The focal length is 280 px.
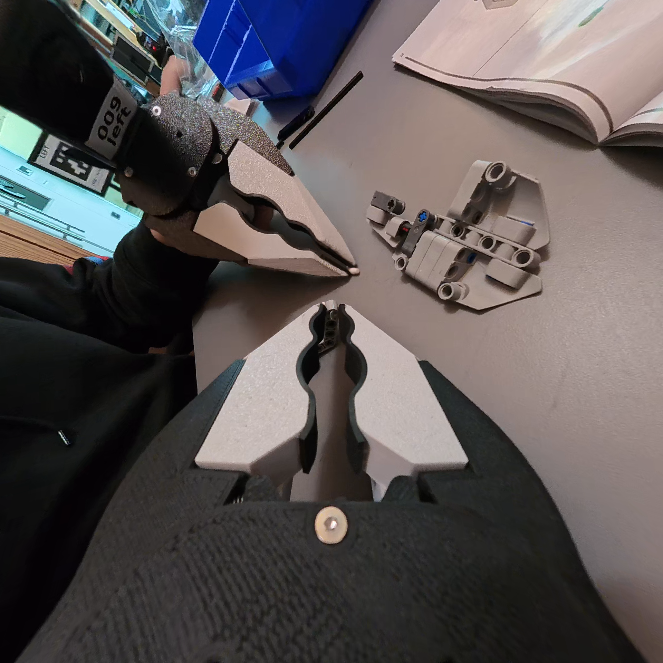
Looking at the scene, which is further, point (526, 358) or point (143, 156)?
point (143, 156)

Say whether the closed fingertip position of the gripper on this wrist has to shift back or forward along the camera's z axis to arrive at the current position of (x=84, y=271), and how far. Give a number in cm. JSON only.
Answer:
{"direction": "forward", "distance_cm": 18.4}

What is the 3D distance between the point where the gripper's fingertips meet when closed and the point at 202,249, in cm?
9.5

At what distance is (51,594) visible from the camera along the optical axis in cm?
18.4

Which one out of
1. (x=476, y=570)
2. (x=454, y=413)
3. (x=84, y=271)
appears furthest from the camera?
(x=84, y=271)

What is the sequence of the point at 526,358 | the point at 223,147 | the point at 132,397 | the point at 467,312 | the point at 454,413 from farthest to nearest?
the point at 132,397 > the point at 223,147 > the point at 467,312 > the point at 526,358 > the point at 454,413

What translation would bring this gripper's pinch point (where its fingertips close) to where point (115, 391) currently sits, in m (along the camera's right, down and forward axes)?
(-0.209, 0.072, 0.117)

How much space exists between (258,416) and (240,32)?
544mm

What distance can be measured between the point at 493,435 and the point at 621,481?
4.8 cm

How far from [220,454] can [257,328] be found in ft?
0.583

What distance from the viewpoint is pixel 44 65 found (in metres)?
0.109

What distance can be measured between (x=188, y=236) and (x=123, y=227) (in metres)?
5.024

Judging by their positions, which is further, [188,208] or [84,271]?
[84,271]

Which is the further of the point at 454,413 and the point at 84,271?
the point at 84,271

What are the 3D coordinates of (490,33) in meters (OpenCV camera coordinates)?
(0.095, -0.178, 0.166)

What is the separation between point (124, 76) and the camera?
9.343ft

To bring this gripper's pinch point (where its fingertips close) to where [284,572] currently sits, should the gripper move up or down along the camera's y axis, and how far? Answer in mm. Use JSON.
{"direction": "down", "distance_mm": 53}

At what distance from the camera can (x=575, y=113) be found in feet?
0.368

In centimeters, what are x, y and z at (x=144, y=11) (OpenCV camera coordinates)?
(-268.8, -460.3, 400.6)

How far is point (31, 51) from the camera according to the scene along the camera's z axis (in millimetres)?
103

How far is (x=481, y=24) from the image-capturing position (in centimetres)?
17.4

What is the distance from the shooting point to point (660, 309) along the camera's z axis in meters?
0.087

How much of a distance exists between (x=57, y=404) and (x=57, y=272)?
0.573 feet

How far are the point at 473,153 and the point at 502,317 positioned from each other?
97 mm

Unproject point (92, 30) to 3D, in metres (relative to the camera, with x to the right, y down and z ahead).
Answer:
(-3.114, -3.917, 3.617)

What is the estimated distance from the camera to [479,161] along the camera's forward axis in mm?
116

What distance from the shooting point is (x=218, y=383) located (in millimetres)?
85
